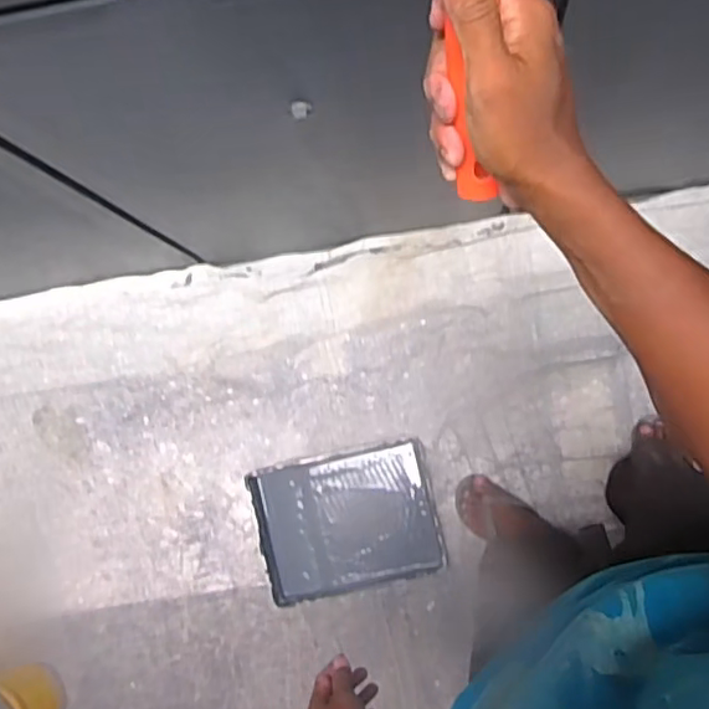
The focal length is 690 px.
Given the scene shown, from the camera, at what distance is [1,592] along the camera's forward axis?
56.59 inches

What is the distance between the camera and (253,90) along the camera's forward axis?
3.029ft

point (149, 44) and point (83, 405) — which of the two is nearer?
point (149, 44)

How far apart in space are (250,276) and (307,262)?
0.119 metres

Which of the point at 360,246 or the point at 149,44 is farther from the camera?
the point at 360,246

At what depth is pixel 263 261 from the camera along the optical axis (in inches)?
56.34

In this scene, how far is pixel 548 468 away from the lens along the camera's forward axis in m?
1.303

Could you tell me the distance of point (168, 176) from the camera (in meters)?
1.088

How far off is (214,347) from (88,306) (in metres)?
0.279

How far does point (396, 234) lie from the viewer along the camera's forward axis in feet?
4.640

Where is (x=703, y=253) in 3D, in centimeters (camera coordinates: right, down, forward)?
(69.1, -19.6, 137.2)

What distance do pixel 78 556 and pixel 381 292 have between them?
852mm

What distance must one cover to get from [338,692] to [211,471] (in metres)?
0.790

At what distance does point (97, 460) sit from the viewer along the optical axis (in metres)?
1.427

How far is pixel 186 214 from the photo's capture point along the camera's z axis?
123.9 centimetres

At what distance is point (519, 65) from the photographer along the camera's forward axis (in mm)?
340

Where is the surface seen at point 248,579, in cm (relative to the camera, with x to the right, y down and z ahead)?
(-21.3, 45.6, 136.7)

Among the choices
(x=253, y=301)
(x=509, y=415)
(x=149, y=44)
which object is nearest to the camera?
(x=149, y=44)

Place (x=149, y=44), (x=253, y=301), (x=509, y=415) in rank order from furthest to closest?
(x=253, y=301) > (x=509, y=415) > (x=149, y=44)

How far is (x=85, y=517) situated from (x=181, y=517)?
218 millimetres

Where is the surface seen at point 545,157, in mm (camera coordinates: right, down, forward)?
(95, -96, 352)

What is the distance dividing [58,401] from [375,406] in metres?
0.646

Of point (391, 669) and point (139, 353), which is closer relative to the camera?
point (391, 669)
